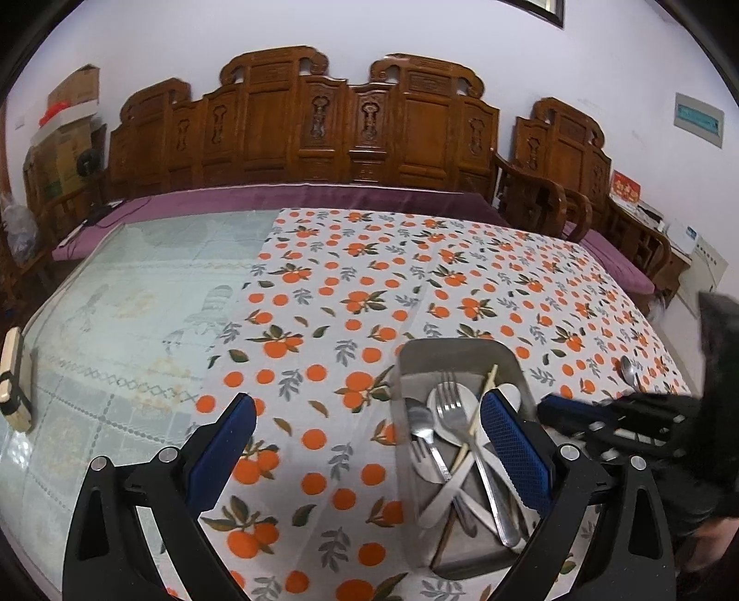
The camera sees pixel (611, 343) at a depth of 14.1 inches.
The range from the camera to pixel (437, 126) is 40.7 inches.
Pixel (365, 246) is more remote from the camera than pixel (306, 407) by 9.3 inches.
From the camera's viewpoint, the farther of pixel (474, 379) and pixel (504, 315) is pixel (504, 315).
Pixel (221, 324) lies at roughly 13.0 inches from the camera.
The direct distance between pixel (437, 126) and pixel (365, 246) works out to 37.2 inches.
